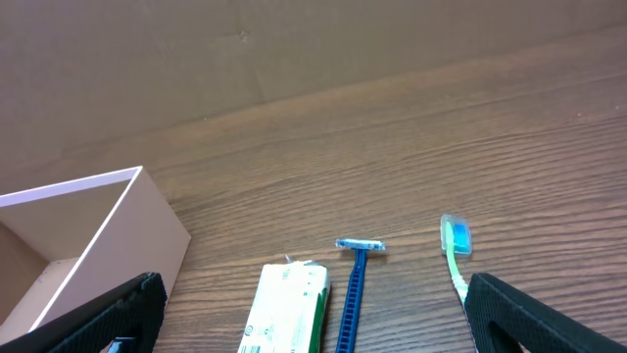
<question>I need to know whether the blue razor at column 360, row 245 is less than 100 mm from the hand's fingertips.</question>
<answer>no</answer>
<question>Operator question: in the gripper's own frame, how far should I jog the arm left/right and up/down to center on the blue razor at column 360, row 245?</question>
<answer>right by 43 mm / down by 104 mm</answer>
